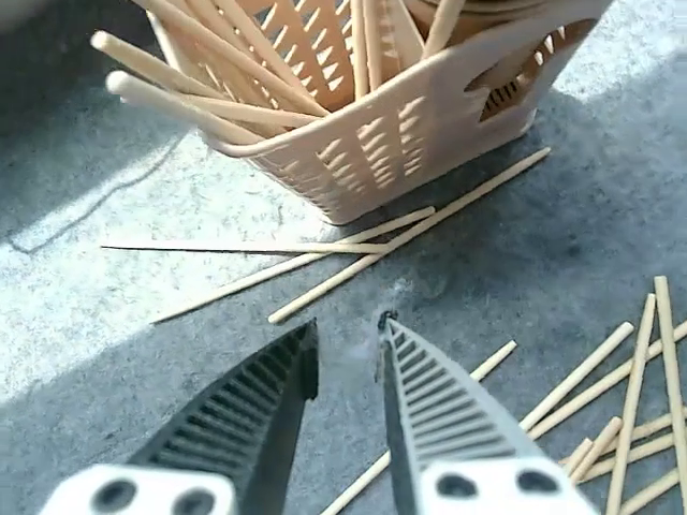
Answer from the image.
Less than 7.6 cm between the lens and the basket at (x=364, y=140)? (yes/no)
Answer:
no
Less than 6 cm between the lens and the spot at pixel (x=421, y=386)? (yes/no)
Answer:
no
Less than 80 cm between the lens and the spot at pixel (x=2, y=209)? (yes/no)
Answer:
yes
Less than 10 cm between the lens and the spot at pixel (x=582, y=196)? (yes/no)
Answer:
no
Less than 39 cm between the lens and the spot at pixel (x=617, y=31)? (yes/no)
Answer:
yes
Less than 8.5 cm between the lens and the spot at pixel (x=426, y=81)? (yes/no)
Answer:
no
